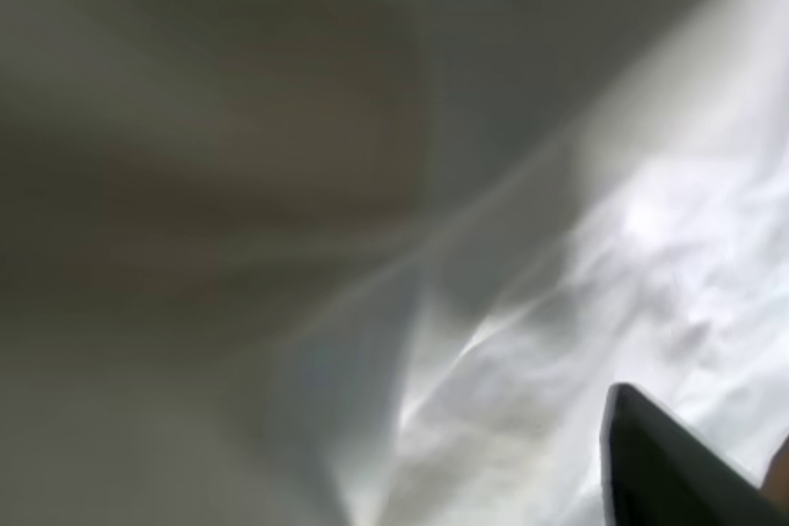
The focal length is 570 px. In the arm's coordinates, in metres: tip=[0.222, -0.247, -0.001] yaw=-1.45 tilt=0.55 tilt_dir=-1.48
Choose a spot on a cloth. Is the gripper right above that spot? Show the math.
Cloth: at (348, 373)
Going straight down, the gripper lands at: (411, 370)
Error right in the picture ≈ -0.012 m
Error up in the picture ≈ 0.004 m
Picture right, in the arm's axes = (cos(yaw), sin(yaw)) = (cos(-1.45), sin(-1.45)) = (0.121, -0.993)
Picture up, in the arm's axes = (-sin(yaw), cos(yaw)) = (0.993, 0.121)
Move = error right × picture right + error up × picture up = -0.012 × (0.121, -0.993) + 0.004 × (0.993, 0.121) = (0.003, 0.012) m
Target = tip + move = (0.222, -0.247) + (0.003, 0.012) = (0.225, -0.235) m
Length of the move = √(0.003² + 0.012²) = 0.012 m
Lined up (within 0.02 m)? 0.012 < 0.02, so yes
